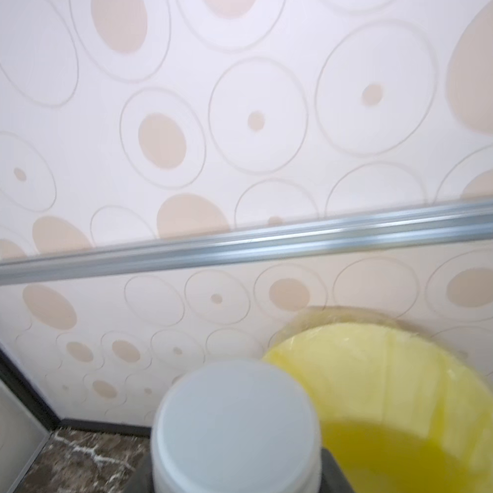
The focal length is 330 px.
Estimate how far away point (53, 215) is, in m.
0.48
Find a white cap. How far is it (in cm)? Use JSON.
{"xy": [236, 431], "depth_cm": 6.7}
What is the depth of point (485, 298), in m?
0.40
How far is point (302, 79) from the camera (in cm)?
31.2
